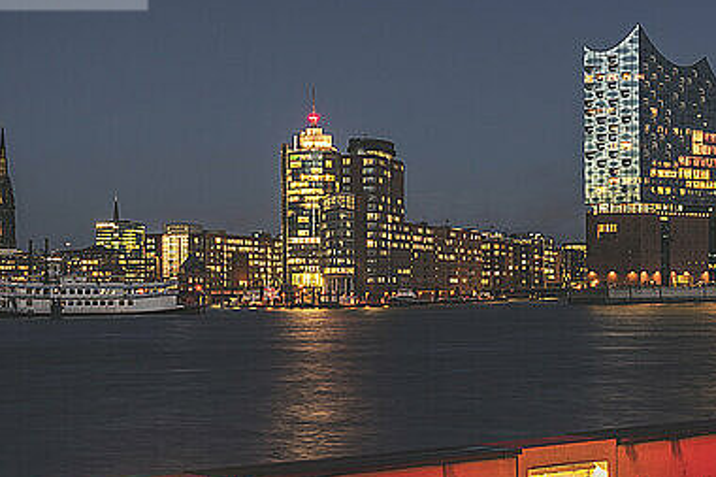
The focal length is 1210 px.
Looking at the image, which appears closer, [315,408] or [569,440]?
[569,440]

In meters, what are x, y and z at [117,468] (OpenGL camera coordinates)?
(-6.10, -5.85, -31.26)

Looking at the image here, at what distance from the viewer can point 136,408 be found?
162 ft

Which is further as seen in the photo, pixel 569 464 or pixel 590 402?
pixel 590 402

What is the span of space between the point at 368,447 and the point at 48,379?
36705 mm

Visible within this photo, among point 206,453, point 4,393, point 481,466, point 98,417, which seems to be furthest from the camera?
point 4,393

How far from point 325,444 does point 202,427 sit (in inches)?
262

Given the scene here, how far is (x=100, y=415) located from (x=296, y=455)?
14195 millimetres

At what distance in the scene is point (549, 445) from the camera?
10.8 metres

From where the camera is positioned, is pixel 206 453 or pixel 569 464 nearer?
pixel 569 464

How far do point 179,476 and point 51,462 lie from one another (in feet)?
80.7

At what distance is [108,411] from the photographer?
4741 cm

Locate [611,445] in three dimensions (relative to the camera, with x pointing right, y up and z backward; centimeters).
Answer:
(233, -191, -1105)

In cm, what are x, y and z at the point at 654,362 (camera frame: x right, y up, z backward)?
(1868, -784, -7546)

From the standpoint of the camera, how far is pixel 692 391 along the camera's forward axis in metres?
54.3

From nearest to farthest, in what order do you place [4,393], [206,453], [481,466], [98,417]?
[481,466] → [206,453] → [98,417] → [4,393]

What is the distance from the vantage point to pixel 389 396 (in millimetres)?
53610

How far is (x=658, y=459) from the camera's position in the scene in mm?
11357

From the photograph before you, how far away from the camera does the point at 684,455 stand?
11.5 meters

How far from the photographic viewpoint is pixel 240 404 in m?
50.4

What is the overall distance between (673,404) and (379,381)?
765 inches

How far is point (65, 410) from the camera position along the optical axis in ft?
161

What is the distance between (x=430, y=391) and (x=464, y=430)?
17613 mm
